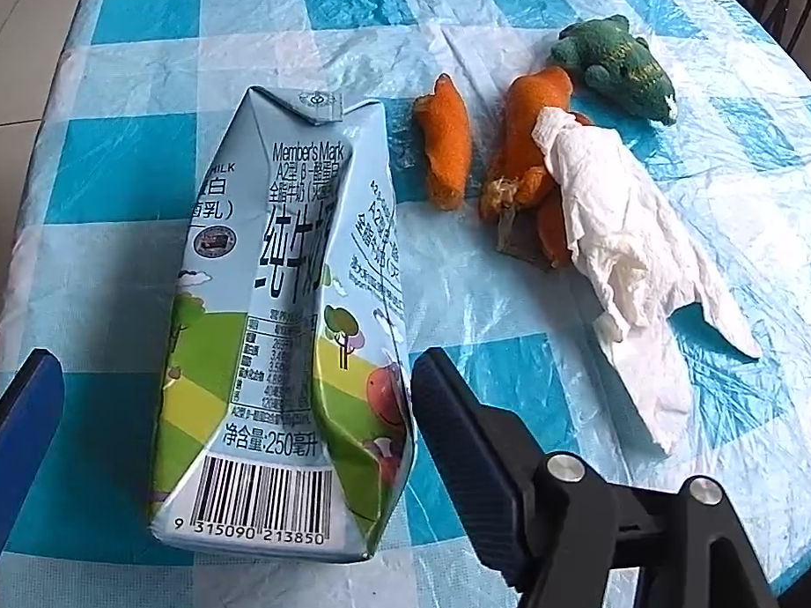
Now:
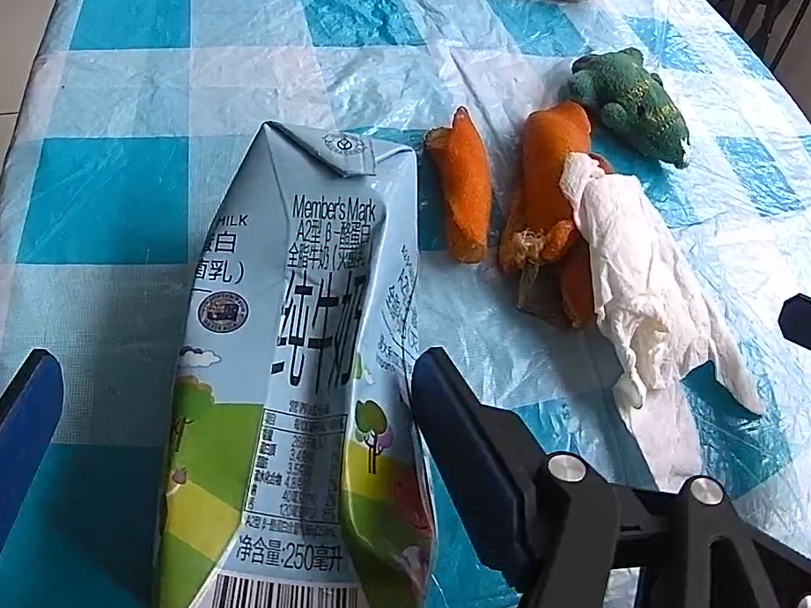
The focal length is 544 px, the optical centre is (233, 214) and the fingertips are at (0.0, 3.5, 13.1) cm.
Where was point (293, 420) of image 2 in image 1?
[273, 325]
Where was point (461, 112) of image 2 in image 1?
[443, 78]
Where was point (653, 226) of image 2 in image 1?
[633, 173]
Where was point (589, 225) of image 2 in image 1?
[560, 169]
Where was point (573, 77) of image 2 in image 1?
[557, 44]
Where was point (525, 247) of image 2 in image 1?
[500, 192]
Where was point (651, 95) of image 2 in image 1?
[633, 56]
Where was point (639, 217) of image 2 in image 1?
[615, 163]
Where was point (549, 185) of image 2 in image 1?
[524, 137]
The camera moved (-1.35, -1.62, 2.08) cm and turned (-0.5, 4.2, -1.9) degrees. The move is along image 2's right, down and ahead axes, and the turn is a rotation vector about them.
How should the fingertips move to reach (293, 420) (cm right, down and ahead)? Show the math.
Same point in image 1: (273, 325)
Lens distortion: too large to triangulate
Depth: about 9.8 cm
Right of the camera: about 1.1 cm
Down from the camera: about 3.9 cm
From the fingertips = (right, down, depth) - fingertips = (1.1, 3.9, 9.8) - (0.0, 3.5, 13.1) = (1.1, 0.4, -3.3) cm
Between the fingers? maybe
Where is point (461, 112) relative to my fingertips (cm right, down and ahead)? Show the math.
Same point in image 1: (443, 78)
Lens distortion: significant, but it mostly cancels in the depth
Without the rotation = (443, 78) rotated by (0.5, -4.2, 1.9) degrees = (403, 83)
Shift in x = 403 - 461 = -58 px
Pixels from centre = 403 - 233 = 170 px
Depth = (focal length * move right - pixels from centre * move ahead) / shift = (544 * (-1.35) - 170 * 2.08) / (-58) = (-734.4 - 353.6) / (-58) = -1088 / (-58) = 18.8 cm
Right of the camera: about 8.5 cm
Down from the camera: about -3.8 cm
From the fingertips = (right, down, depth) - fingertips = (8.5, -3.8, 18.8) - (0.0, 3.5, 13.1) = (8.5, -7.3, 5.7) cm
Between the fingers? no
